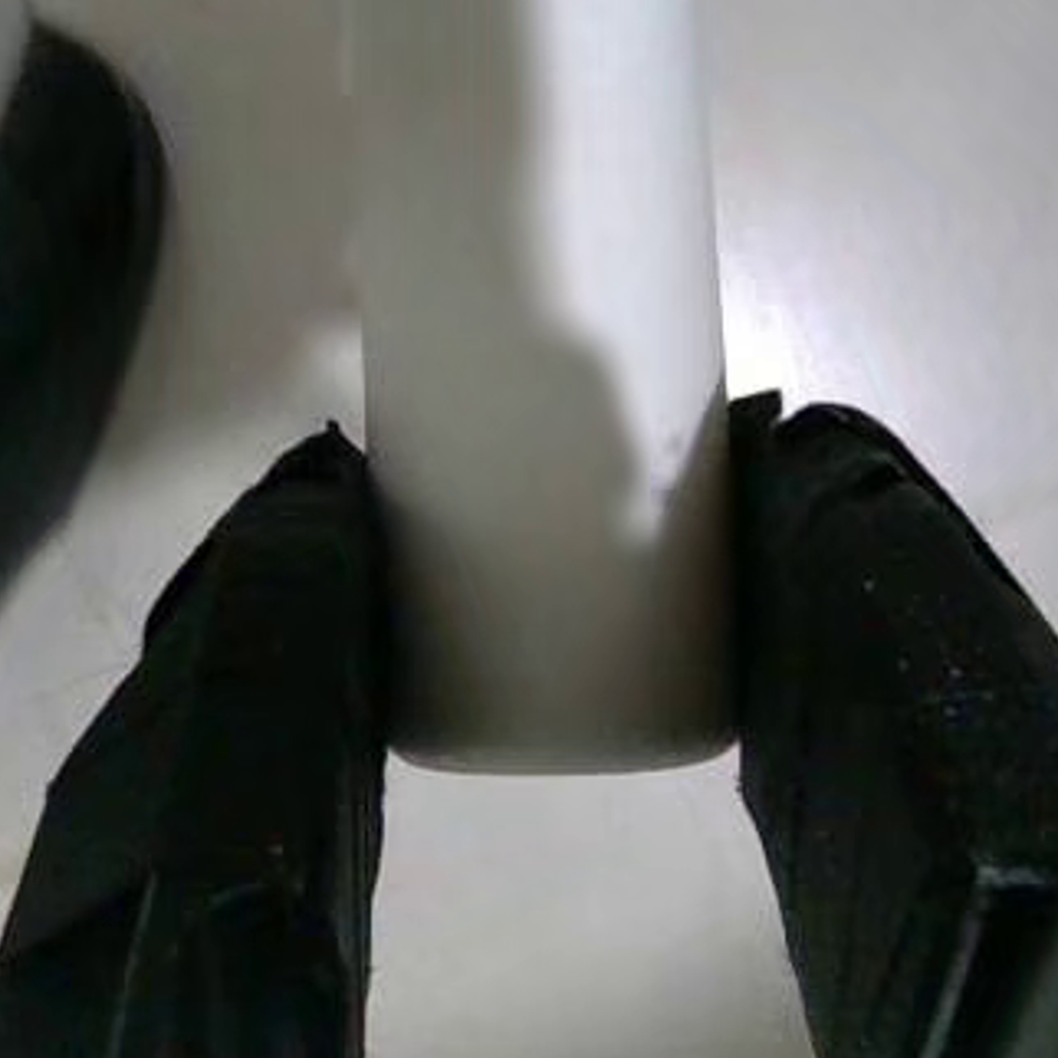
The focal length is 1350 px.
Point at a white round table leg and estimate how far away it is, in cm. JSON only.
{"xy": [527, 162], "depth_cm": 8.7}
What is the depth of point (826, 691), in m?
0.075
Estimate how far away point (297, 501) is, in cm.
8.6
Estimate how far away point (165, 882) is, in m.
0.063
